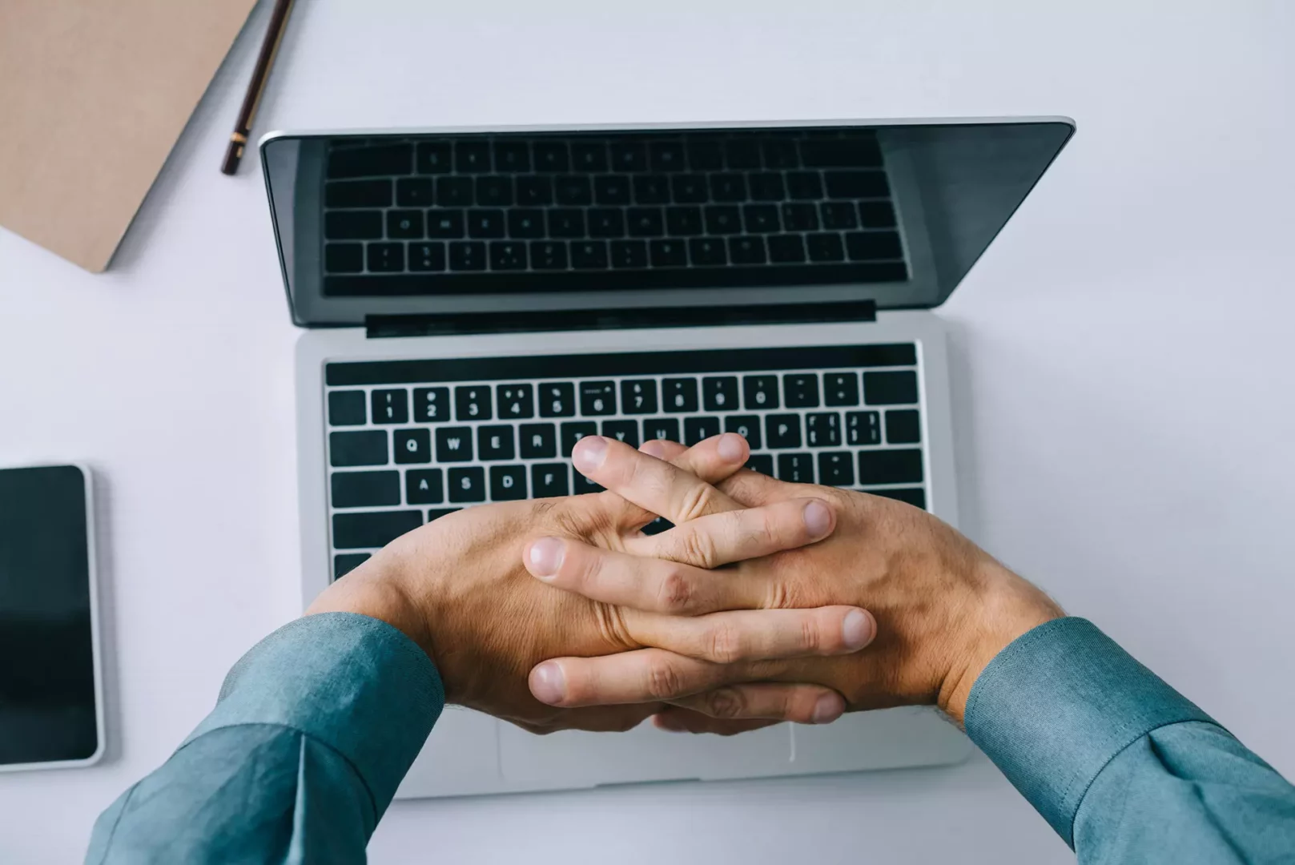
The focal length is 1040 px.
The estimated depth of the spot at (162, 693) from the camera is 0.499 m.
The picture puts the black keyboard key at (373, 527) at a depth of 0.483 m.
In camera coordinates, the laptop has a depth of 0.499 m.
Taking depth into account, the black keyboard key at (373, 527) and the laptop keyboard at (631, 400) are 0.134 m apart.
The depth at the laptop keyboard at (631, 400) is 0.497 m.
